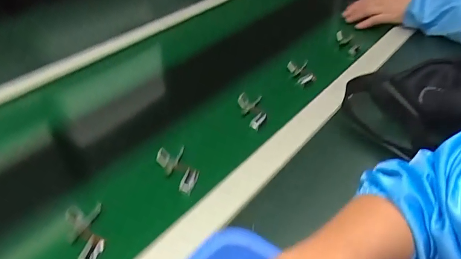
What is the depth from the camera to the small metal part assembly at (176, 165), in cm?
44.3
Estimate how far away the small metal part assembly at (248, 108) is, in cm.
53.5
